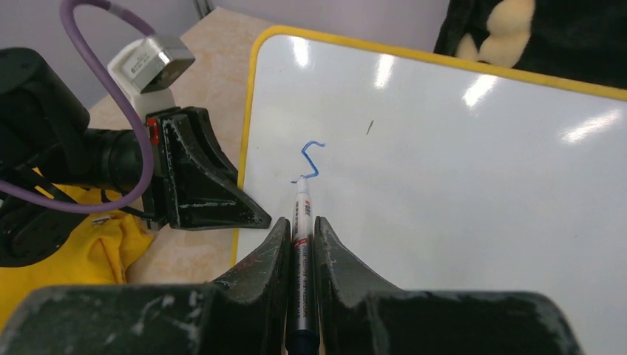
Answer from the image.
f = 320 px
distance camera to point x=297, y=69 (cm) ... 24
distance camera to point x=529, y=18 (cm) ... 25
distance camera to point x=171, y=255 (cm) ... 40
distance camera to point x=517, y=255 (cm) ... 23
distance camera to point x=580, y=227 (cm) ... 21
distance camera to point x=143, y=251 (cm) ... 39
